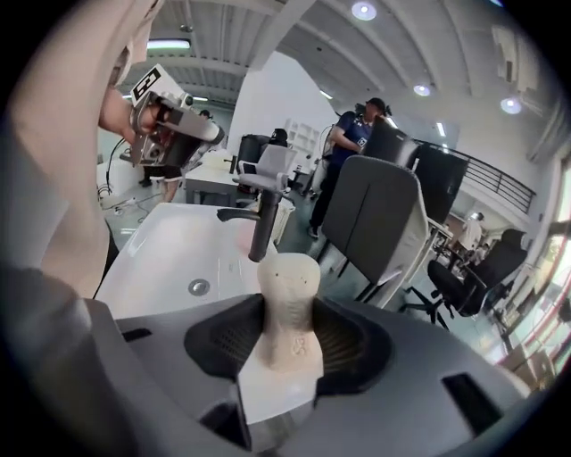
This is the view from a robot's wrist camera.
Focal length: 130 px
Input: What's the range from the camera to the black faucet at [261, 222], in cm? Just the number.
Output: 27.7
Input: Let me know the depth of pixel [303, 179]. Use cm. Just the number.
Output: 209.8
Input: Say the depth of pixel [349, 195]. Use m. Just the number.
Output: 0.509
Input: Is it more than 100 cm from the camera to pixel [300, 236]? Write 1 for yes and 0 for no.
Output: 1
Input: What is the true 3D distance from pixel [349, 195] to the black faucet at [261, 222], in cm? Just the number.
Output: 39.8
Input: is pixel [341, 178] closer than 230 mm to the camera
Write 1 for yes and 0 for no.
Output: 0
